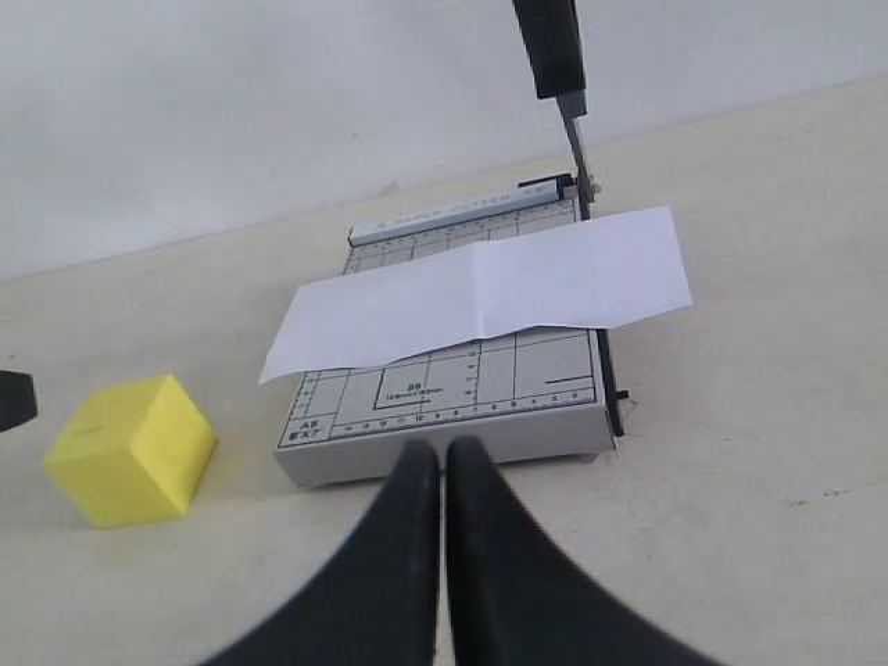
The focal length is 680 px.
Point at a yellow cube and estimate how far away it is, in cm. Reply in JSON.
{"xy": [132, 447], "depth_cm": 37.5}
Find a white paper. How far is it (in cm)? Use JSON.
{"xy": [479, 292], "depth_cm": 41.9}
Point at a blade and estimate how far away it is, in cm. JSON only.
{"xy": [548, 42], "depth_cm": 27.3}
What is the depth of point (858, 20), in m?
0.528
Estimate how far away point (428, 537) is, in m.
0.085
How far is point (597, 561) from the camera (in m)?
0.299
